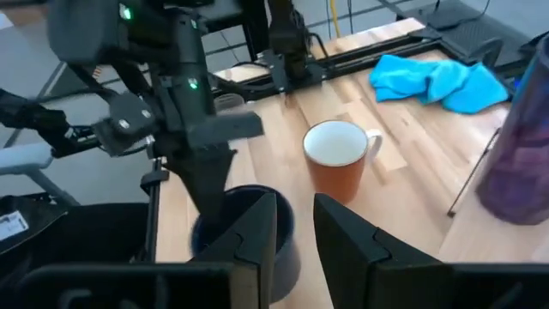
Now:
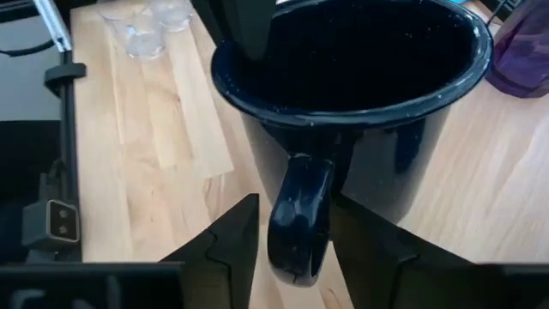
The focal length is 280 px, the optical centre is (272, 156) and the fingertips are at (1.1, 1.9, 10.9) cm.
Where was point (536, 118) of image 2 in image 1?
[535, 242]
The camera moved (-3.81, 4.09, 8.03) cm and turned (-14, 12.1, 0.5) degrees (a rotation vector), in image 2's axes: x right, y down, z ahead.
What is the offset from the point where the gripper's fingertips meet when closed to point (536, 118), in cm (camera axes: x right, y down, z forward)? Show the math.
Match in image 1: (535, 242)
Lens distortion: small
Without the rotation = (535, 242) rotated by (14, -12.1, -0.5) degrees = (434, 162)
Disparity in x = 434 - 536 = -102 px
Pixels from centre = 434 - 272 = 162 px
Depth = (focal length * move right - pixels from centre * move ahead) / disparity = (280 * (-3.81) - 162 * 8.03) / (-102) = (-1066.8 - 1300.86) / (-102) = -2367.66 / (-102) = 23.2 cm
Right of the camera ~ 22.2 cm
Down from the camera ~ -3.2 cm
Offset = (right, down, depth) - fingertips = (22.2, -3.2, 23.2) - (1.1, 1.9, 10.9) = (21.1, -5.1, 12.3) cm
Is that point where the fingertips would close? no
